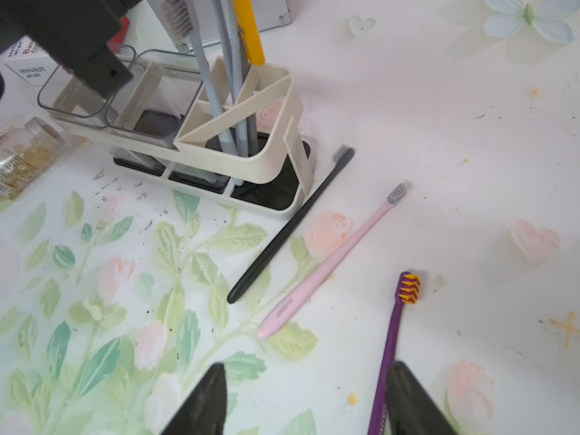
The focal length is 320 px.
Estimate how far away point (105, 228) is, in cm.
35.2
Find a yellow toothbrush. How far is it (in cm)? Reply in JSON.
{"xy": [249, 18], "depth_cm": 20.0}
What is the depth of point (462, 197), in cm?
30.0
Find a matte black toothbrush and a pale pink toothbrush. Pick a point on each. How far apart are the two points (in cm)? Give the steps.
Matte black toothbrush: pixel (343, 154), depth ≈ 33.1 cm
Pale pink toothbrush: pixel (283, 312), depth ≈ 28.3 cm
Difference in the image plane ≈ 14.9 cm
Depth difference = 33.1 - 28.3 = 4.8 cm
Total distance = √(difference in the image plane² + depth difference²) = √(14.9² + 4.8²) = 15.7 cm
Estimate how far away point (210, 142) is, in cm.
25.6
